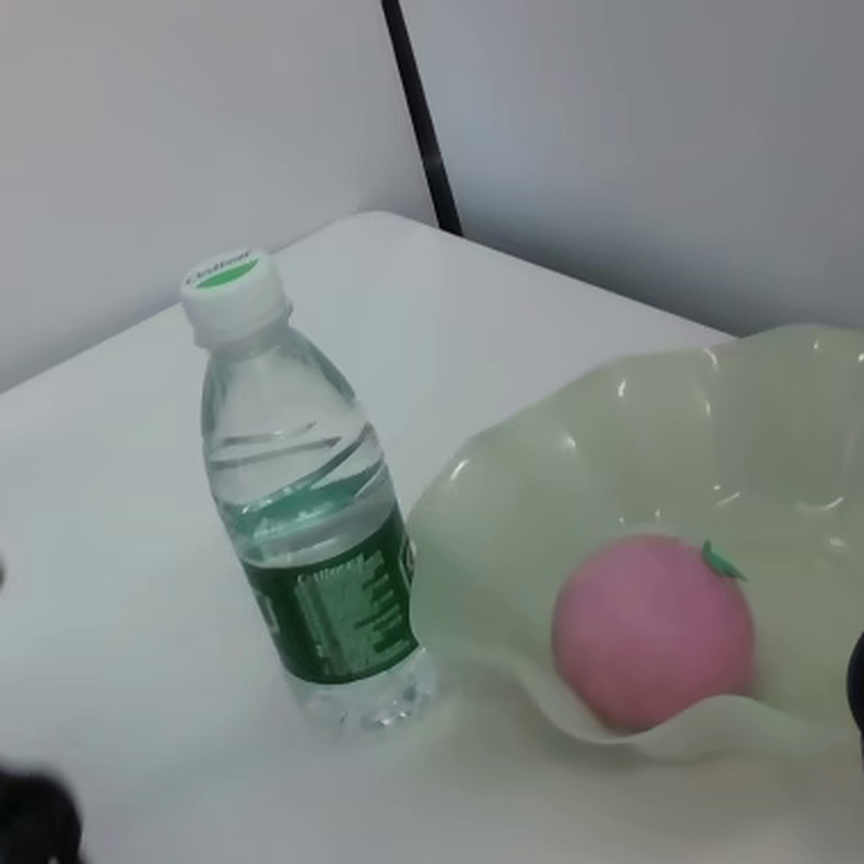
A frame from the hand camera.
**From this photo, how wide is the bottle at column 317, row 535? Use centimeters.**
My estimate is 5.8 centimeters.

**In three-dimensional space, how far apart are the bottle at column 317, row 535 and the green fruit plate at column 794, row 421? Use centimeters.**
It comes to 19.7 centimeters.

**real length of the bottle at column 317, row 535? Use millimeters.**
It's 179 millimeters long.

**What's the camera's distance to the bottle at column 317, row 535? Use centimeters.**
Looks like 45.4 centimeters.

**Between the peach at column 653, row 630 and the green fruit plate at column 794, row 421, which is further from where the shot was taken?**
It's the green fruit plate.

